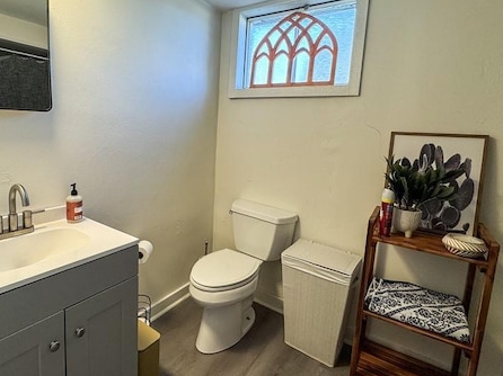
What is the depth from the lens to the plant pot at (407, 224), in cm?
141.0
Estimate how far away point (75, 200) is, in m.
1.439
